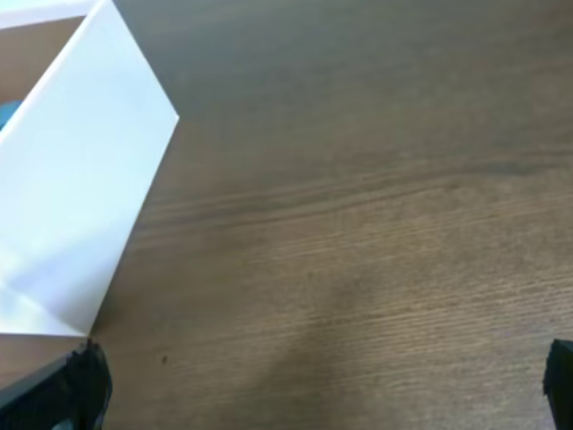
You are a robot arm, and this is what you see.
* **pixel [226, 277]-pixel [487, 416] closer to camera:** Pixel [487, 416]
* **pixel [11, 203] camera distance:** 20.3 cm
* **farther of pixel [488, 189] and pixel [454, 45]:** Pixel [454, 45]
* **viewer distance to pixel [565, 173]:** 23.7 cm
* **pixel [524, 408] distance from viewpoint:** 17.5 cm
